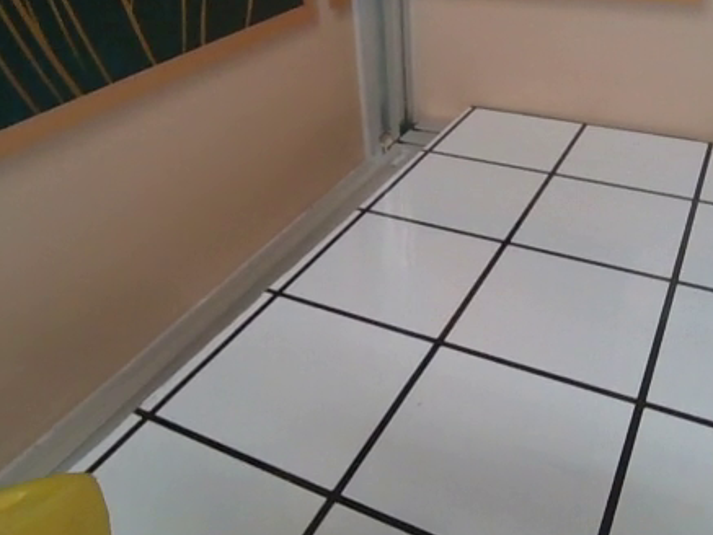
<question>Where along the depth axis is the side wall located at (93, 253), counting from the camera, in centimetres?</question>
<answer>Approximately 34.9 centimetres.</answer>
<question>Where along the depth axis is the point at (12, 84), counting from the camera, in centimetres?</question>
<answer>Approximately 30.5 centimetres.</answer>
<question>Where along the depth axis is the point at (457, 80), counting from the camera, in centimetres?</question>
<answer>Approximately 57.0 centimetres.</answer>
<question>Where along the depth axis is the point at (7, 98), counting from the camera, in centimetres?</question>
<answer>Approximately 30.4 centimetres.</answer>
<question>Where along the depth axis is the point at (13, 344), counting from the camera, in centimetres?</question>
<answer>Approximately 31.7 centimetres.</answer>
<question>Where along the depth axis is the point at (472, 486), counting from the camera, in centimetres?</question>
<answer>Approximately 25.2 centimetres.</answer>
